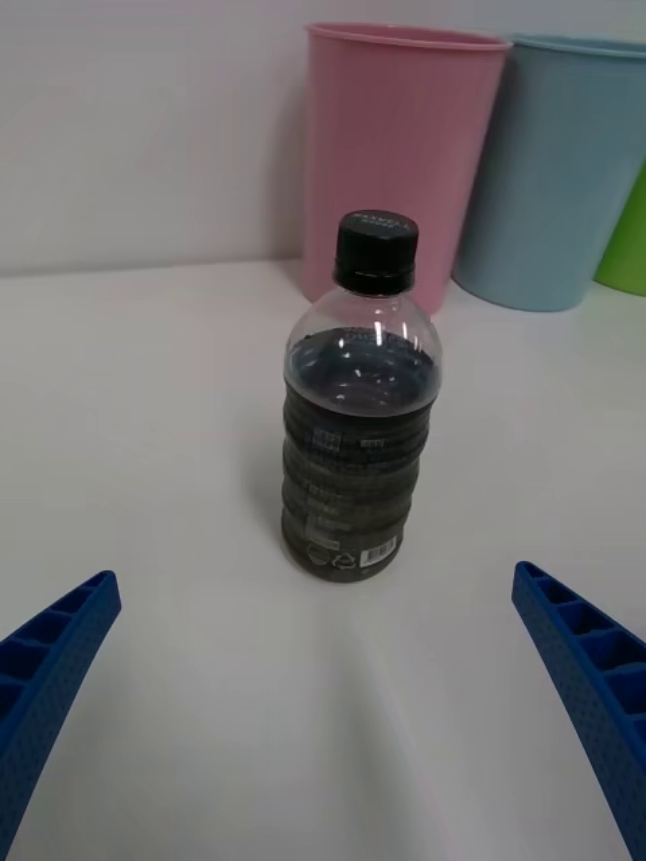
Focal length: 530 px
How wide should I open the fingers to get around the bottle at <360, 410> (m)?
Roughly 0.06 m

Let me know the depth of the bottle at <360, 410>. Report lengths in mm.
Roughly 211 mm

